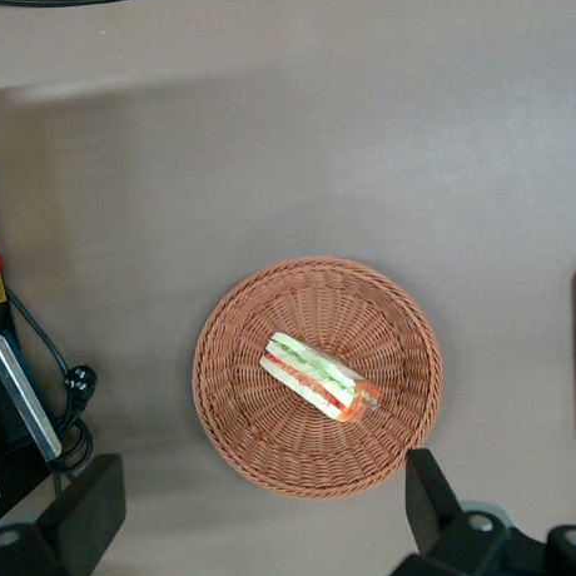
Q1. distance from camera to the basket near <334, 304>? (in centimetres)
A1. Approx. 60.3 cm.

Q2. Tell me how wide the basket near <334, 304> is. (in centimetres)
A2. Approx. 29.1 cm.

